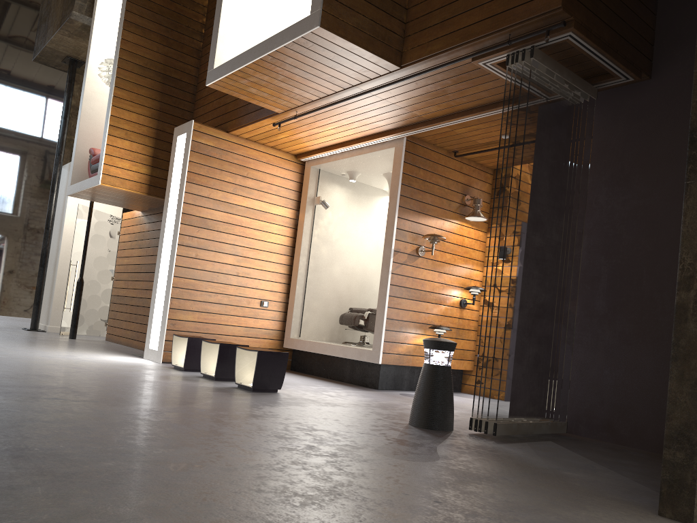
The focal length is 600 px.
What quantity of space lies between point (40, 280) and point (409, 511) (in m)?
10.5

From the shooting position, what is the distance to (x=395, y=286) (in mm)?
7119

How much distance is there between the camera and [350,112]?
668 centimetres

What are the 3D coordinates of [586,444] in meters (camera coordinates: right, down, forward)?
(1.86, 1.20, 4.72)

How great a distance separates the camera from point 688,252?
2.79 meters

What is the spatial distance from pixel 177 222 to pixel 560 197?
470cm

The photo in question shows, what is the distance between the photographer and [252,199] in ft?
26.9

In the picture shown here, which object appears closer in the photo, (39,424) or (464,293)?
(39,424)

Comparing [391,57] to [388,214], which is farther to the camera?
[388,214]

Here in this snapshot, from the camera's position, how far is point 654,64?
508 centimetres

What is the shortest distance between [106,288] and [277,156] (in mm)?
5065

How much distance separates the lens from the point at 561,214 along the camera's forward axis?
4.92 metres

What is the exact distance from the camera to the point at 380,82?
5.77 m

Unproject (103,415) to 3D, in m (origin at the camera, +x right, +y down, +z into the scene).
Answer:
(-1.47, 0.74, 3.61)

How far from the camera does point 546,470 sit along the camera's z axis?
3485 mm

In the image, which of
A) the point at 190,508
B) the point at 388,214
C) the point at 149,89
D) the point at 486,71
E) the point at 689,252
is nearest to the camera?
the point at 190,508

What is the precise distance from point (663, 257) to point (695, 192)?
2.23m

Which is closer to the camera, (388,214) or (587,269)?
(587,269)

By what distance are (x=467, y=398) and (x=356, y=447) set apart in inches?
167

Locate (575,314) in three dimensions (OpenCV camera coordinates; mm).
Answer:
(1918, 191, 5093)

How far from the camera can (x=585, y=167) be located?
202 inches

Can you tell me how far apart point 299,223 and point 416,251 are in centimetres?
205

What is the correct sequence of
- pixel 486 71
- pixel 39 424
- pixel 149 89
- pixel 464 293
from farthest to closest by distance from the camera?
pixel 149 89
pixel 464 293
pixel 486 71
pixel 39 424
